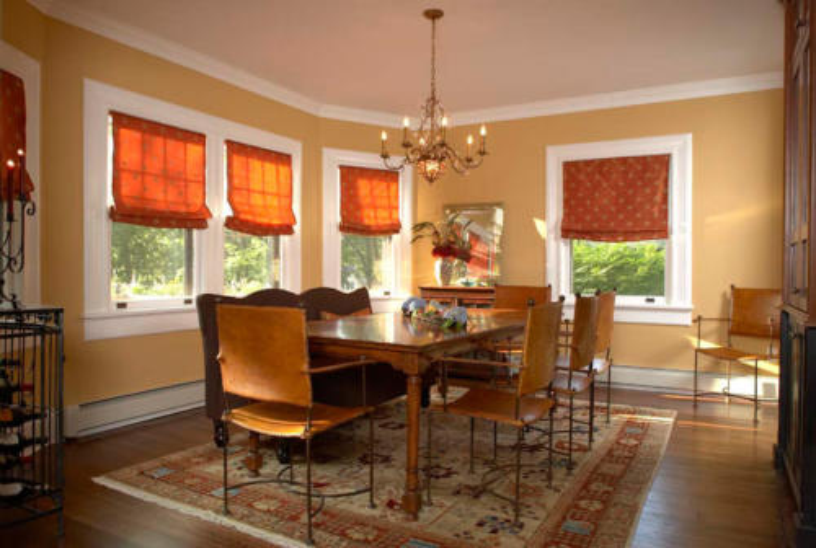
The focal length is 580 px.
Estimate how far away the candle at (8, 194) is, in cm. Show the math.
Edge pixels: (8, 159), (7, 220)
True size ~ 28.2 cm
Size in pixels = sqrt((8 - 7)**2 + (220 - 159)**2) = 61 px
Distance = focal length * true size / size in pixels = 580 * 28.2 / 61 = 268.1 cm
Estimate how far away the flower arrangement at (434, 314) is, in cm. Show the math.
Edge pixels: (401, 306), (467, 321)
True size ~ 41.3 cm
Size in pixels = sqrt((467 - 401)**2 + (321 - 306)**2) = 68 px
Distance = focal length * true size / size in pixels = 580 * 41.3 / 68 = 352.3 cm
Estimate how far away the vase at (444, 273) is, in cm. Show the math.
Edge pixels: (444, 258), (444, 285)
True size ~ 30.3 cm
Size in pixels = 285 - 258 = 27 px
Distance = focal length * true size / size in pixels = 580 * 30.3 / 27 = 650.9 cm
